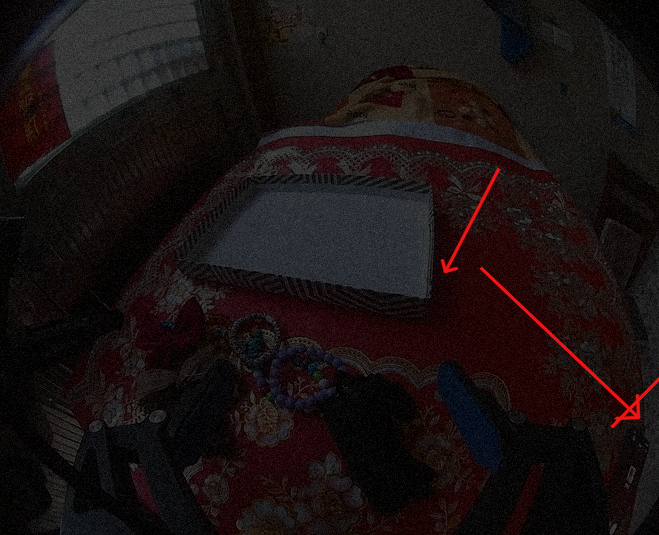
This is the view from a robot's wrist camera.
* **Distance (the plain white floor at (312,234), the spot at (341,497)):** 310 mm.
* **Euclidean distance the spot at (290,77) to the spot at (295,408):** 972 mm.
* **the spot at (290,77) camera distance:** 645 mm.
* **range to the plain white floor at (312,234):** 345 mm.
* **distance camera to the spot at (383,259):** 300 mm.
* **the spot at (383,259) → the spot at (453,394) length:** 224 mm.
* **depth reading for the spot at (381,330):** 245 mm.
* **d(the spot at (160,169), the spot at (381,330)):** 619 mm.
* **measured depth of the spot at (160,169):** 465 mm.
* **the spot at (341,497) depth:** 153 mm.
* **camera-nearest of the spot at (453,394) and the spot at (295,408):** The spot at (453,394).
